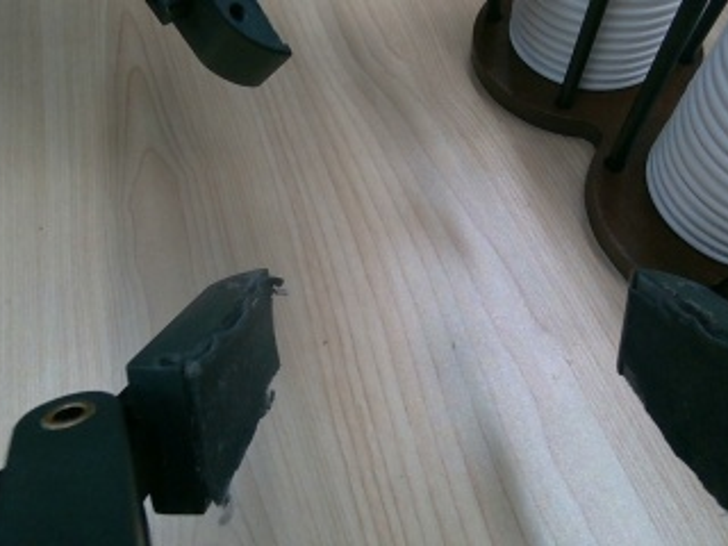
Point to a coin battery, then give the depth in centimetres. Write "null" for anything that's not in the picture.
null
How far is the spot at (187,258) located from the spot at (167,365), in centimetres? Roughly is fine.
15 centimetres
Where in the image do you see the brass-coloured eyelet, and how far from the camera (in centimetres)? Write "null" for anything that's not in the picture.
(67,415), 7 centimetres
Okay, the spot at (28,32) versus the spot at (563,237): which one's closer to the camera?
The spot at (563,237)
